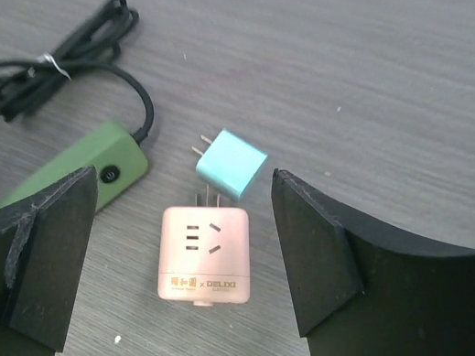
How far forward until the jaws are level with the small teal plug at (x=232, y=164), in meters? 0.079
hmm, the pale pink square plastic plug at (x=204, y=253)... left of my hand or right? right
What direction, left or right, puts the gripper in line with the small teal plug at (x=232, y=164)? right
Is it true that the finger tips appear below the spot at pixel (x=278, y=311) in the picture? no
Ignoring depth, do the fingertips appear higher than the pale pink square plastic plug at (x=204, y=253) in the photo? yes
